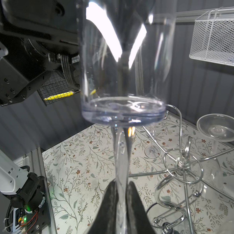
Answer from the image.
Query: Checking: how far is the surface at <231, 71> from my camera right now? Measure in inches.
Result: 18.3 inches
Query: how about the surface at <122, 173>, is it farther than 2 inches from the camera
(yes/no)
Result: Yes
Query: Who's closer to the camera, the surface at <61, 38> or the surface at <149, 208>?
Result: The surface at <61, 38>
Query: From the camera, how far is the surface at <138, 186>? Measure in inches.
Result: 19.8 inches
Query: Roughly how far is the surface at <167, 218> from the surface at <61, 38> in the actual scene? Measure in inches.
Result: 20.1 inches
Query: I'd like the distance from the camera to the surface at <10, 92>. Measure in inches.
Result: 7.2 inches
